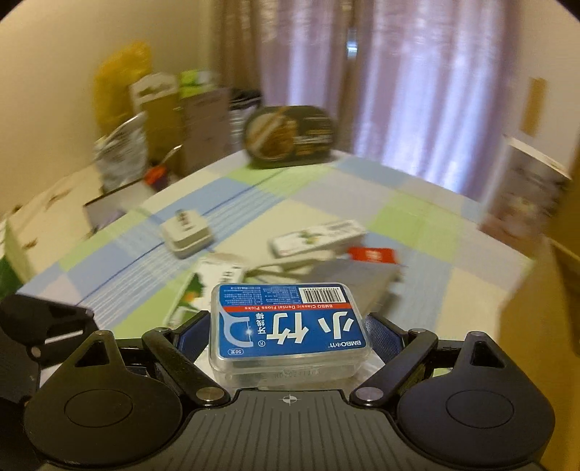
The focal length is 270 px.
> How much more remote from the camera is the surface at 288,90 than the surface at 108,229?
87.2 cm
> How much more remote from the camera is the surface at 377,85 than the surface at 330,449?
100.4 cm
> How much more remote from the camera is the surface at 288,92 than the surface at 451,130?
24.2 cm
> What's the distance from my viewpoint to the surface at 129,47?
90.8 cm
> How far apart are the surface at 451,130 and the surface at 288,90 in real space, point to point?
82.9 cm
